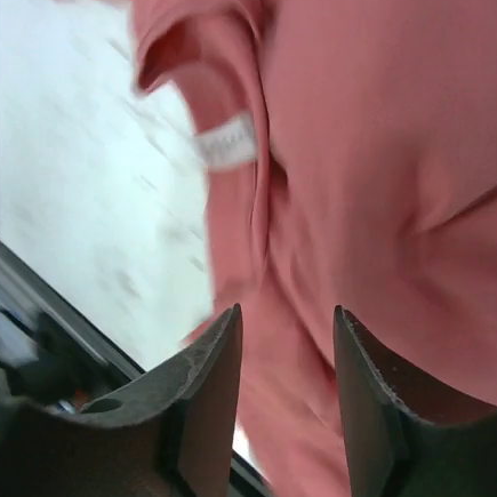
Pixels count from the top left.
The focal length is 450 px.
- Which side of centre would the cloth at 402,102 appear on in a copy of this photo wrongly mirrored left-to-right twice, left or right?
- Right.
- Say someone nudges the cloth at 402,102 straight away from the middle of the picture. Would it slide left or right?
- Right.
